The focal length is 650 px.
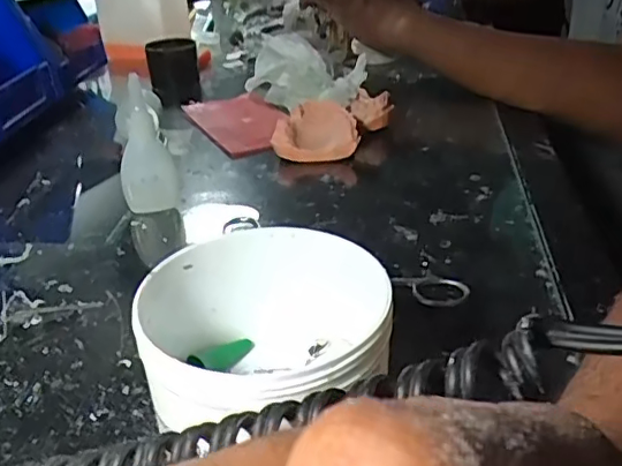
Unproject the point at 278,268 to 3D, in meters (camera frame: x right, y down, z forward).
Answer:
(-0.014, 0.015, 0.280)

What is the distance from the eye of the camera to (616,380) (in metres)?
0.194

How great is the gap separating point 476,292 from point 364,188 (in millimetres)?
140

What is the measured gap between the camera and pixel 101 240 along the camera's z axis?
0.390 m

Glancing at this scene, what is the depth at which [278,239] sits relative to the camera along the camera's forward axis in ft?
0.898

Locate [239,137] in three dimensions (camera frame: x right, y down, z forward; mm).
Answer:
(-59, -78, 529)

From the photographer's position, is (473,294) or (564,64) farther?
(564,64)

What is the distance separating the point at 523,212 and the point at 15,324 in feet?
0.974

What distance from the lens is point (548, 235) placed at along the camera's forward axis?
1.239 ft

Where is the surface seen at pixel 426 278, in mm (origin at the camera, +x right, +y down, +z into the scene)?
(61, 24, 339)

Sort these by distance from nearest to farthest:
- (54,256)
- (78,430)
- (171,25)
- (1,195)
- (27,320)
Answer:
1. (78,430)
2. (27,320)
3. (54,256)
4. (1,195)
5. (171,25)

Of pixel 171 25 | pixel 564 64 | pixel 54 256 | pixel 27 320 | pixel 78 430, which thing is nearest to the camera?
pixel 78 430

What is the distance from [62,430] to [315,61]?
0.413 meters

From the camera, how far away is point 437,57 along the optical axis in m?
0.615

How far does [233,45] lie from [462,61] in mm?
287

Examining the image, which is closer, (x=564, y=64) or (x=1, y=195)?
(x=1, y=195)

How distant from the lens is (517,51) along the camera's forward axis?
58.2 cm

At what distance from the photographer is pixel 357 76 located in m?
0.581

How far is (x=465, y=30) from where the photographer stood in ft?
2.038

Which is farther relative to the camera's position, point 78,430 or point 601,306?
point 601,306

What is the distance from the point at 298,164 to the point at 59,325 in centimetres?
21.8

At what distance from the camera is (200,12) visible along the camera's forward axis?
0.853 m

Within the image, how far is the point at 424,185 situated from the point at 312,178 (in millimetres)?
78
